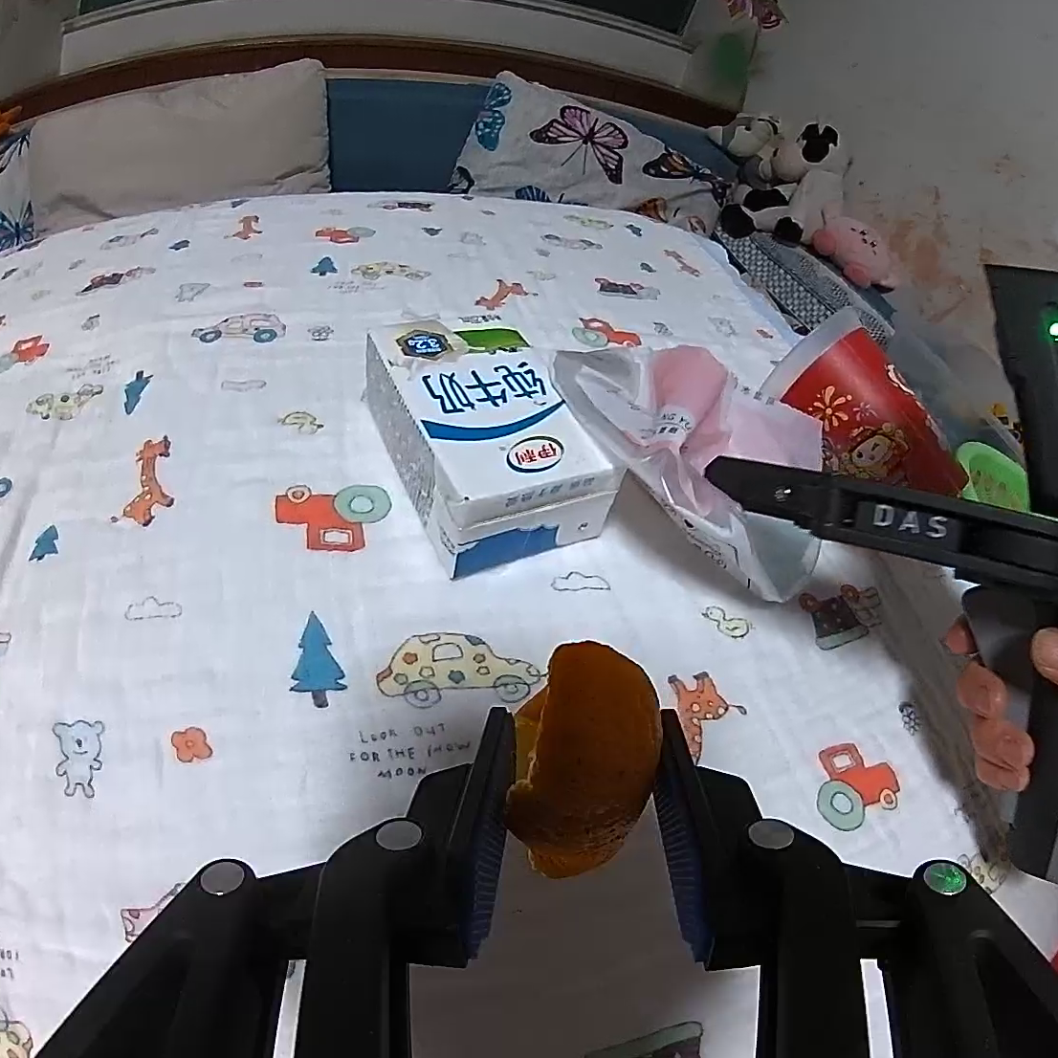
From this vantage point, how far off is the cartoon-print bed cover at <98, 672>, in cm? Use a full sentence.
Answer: From where the picture was taken, the cartoon-print bed cover at <98, 672> is about 14.5 cm away.
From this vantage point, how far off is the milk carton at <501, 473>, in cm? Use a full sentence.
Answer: From where the picture was taken, the milk carton at <501, 473> is about 18.6 cm away.
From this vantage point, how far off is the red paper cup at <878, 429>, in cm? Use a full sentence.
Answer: From where the picture was taken, the red paper cup at <878, 429> is about 27.1 cm away.
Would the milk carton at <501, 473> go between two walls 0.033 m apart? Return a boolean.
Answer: False
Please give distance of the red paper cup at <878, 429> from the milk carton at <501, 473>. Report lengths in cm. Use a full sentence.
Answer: The distance from the red paper cup at <878, 429> to the milk carton at <501, 473> is 20.4 cm.
